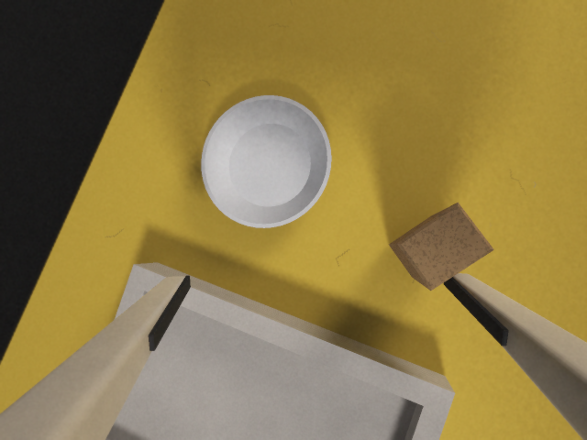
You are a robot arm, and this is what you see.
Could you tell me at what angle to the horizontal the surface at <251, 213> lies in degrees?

46°

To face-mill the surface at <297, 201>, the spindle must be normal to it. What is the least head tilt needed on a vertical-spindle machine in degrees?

44°

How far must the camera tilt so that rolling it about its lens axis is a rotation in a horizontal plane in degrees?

11°

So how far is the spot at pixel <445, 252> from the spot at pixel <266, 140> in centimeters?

9 cm

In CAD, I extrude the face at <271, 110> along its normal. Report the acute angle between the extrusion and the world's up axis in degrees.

45°

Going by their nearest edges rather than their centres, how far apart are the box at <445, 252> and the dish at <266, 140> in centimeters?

3 cm

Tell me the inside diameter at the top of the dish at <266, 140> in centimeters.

5 cm

